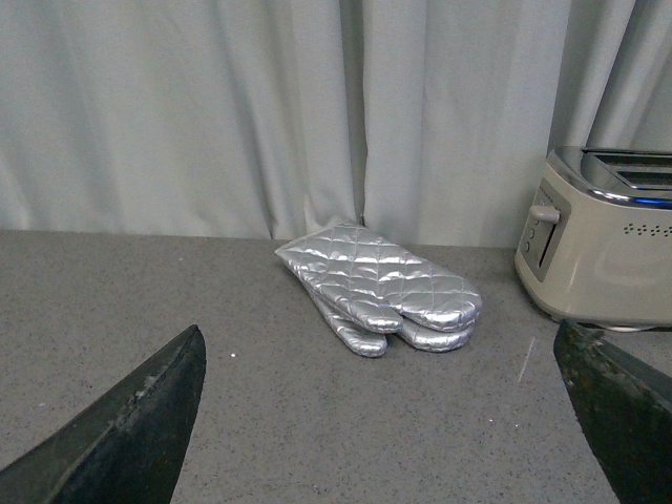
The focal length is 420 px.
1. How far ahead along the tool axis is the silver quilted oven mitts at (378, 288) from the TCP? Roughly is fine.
~0.37m
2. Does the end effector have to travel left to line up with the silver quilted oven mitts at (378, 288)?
no
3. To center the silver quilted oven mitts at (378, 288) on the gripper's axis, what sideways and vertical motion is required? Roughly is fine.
right: 0.05m, then down: 0.24m
